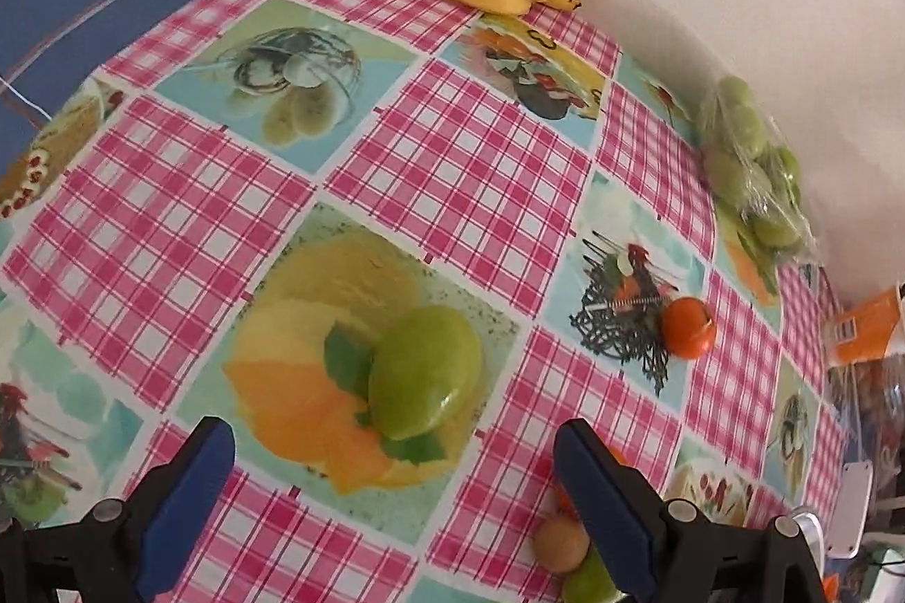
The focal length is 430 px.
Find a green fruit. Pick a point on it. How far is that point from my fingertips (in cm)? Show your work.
Where the fingertips would meet: pixel (390, 417), depth ≈ 13.1 cm
Green fruit: pixel (426, 369), depth ≈ 14.8 cm
Ahead = object depth - fingertip depth = 14.8 - 13.1 = 1.7 cm
Right of the fingertips ≈ 1.2 cm
Down from the fingertips ≈ -1.3 cm
Distance = √(ahead² + right² + down²) = √(1.7² + 1.2² + (-1.3)²) = 2.5 cm
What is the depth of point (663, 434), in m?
0.200
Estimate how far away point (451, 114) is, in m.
0.224
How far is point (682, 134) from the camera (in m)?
0.294
